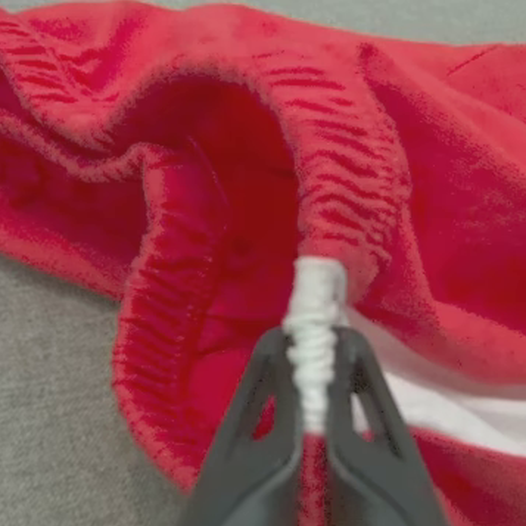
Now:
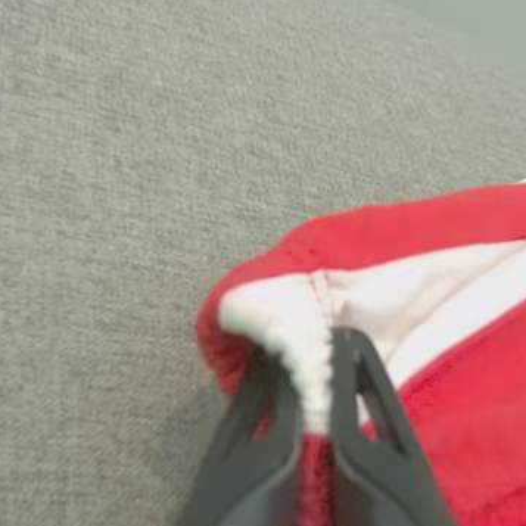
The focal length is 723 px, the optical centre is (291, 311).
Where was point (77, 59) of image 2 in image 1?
out of view
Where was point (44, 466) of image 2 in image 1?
out of view
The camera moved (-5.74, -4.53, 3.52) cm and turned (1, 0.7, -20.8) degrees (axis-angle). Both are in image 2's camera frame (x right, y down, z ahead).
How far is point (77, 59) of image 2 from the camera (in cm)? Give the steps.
Same point in image 1: out of view, so can't triangulate
Estimated depth ≈ 17.1 cm
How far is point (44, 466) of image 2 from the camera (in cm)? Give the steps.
Same point in image 1: out of view, so can't triangulate
Estimated depth ≈ 11.1 cm
